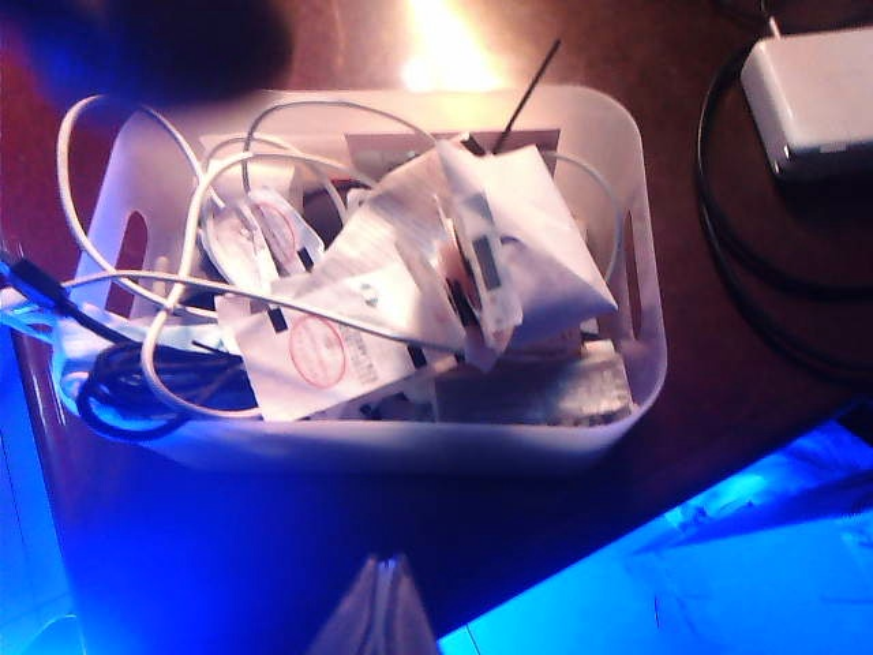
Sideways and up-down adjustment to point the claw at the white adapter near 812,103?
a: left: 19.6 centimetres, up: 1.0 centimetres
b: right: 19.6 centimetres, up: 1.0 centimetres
b

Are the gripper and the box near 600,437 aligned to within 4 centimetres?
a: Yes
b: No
b

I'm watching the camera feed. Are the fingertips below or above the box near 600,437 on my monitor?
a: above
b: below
b

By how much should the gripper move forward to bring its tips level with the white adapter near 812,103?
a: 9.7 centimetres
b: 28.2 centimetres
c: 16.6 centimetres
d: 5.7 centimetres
b

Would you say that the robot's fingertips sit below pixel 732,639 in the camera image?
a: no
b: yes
a

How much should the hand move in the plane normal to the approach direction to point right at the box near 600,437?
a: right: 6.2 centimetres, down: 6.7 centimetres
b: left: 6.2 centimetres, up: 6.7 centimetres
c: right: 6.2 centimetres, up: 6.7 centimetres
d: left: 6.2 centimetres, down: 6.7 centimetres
a

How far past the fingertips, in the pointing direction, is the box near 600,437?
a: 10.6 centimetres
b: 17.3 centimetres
a

